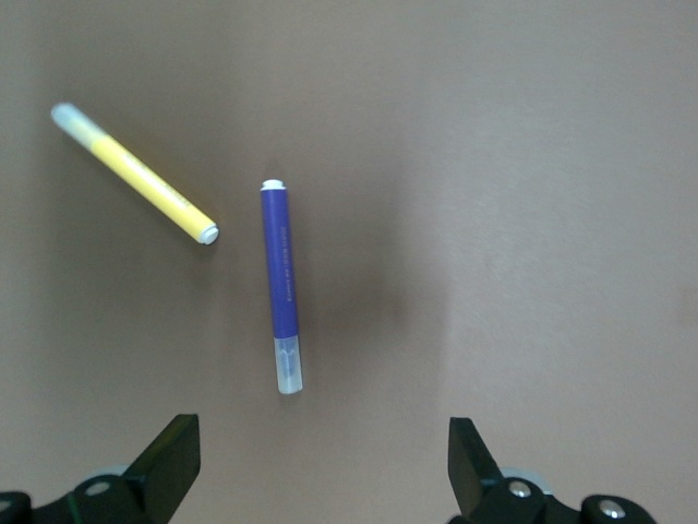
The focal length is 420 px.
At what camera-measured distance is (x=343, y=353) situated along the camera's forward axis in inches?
10.47

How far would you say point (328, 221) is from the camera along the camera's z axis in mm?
260

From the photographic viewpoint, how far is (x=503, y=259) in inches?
9.68

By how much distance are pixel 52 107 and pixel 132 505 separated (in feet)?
0.953

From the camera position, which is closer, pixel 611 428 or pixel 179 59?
pixel 611 428

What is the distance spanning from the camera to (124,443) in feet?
0.973

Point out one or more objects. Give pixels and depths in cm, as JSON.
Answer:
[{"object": "dark purple pen", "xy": [283, 286], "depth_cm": 25.9}]

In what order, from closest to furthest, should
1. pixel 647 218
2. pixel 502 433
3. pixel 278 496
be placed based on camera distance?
pixel 647 218 < pixel 502 433 < pixel 278 496

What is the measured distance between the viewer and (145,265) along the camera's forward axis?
28.2 centimetres

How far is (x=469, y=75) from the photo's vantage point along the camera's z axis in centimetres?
24.0

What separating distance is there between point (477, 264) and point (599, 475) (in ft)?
0.474

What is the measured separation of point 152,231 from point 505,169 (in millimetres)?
226

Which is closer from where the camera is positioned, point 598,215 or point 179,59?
point 598,215

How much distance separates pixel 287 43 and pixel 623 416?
297 mm

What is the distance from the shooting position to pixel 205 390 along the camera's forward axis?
0.283 metres

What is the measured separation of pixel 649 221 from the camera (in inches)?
9.14

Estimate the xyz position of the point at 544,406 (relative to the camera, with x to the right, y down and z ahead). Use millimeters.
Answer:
(114, 83, 250)

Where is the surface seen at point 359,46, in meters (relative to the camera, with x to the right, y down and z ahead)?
(0.004, -0.130, 0.248)
